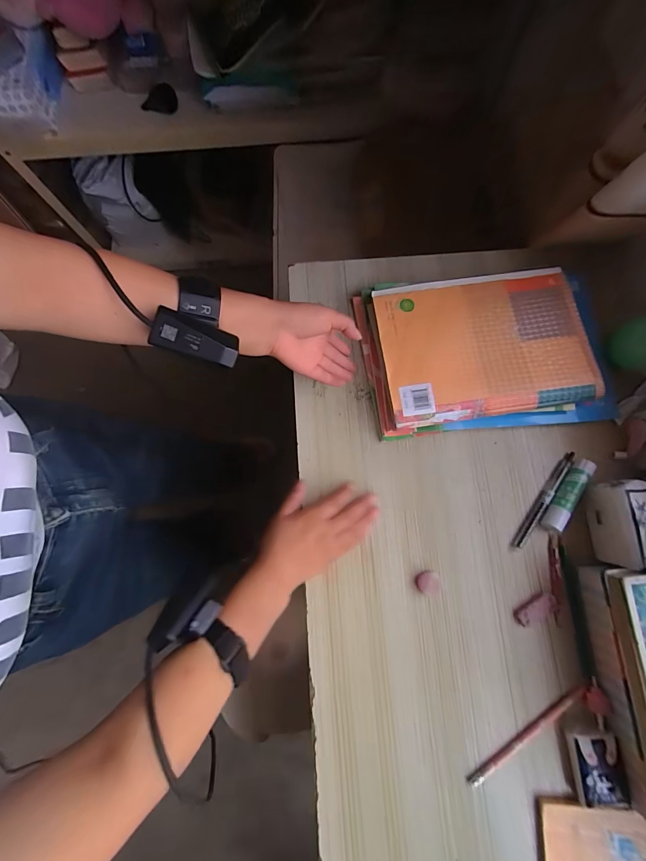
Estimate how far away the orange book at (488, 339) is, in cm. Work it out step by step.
Edges: (383, 361), (586, 332)
True size across the view ≈ 26.6 cm
Size in the image = √((586 − 383)² + (361 − 332)²) = 205 px
Focal length ≈ 350 px
Distance = focal length × true size ÷ size in the image = 350 × 26.6 ÷ 205 = 45.4 cm
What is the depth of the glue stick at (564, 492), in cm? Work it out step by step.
Edges: (588, 459), (548, 533)
True size across the view ≈ 10.4 cm
Size in the image = √((588 − 548)² + (533 − 459)²) = 84 px
Distance = focal length × true size ÷ size in the image = 350 × 10.4 ÷ 84 = 43.3 cm
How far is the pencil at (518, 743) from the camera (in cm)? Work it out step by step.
Edges: (468, 783), (584, 686)
True size across the view ≈ 16.7 cm
Size in the image = √((584 − 468)² + (783 − 686)²) = 151 px
Distance = focal length × true size ÷ size in the image = 350 × 16.7 ÷ 151 = 38.7 cm
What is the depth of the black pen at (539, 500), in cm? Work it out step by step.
Edges: (570, 452), (514, 549)
True size across the view ≈ 14.1 cm
Size in the image = √((570 − 514)² + (549 − 452)²) = 112 px
Distance = focal length × true size ÷ size in the image = 350 × 14.1 ÷ 112 = 44.1 cm
